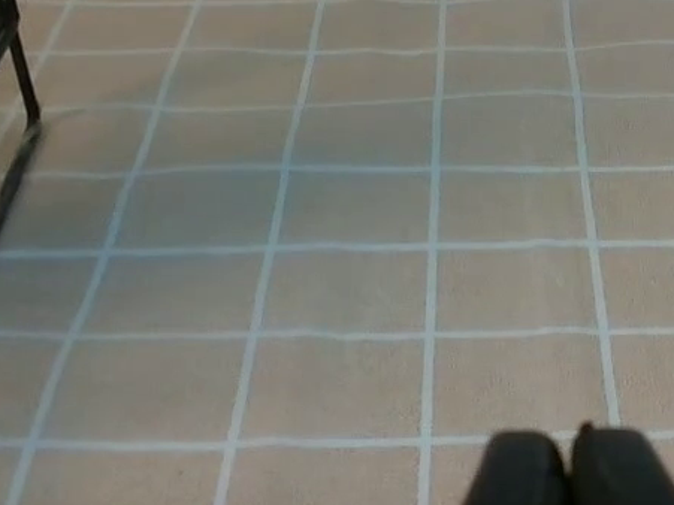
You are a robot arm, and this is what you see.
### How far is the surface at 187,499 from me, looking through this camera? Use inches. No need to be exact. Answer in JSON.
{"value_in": 13}

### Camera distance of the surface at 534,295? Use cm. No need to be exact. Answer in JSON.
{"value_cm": 39}

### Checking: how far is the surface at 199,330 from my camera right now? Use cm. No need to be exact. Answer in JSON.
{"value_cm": 39}

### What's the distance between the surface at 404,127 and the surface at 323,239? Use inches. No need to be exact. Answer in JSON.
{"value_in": 3}

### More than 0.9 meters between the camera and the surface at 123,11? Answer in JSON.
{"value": false}

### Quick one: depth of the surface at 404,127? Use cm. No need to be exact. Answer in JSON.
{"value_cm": 47}

